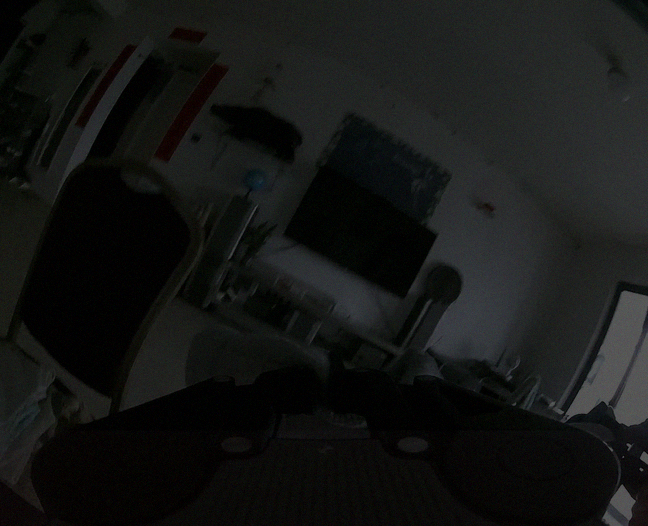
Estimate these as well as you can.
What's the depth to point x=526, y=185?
about 8.3 feet

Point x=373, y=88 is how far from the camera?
about 7.8 feet

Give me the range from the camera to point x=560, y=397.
about 7.0 feet

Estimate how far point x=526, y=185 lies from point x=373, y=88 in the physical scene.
about 6.2 feet

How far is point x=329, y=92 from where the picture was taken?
about 7.7 feet

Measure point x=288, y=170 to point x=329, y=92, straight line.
about 2.8 feet

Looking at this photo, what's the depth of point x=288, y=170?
about 7.9 feet

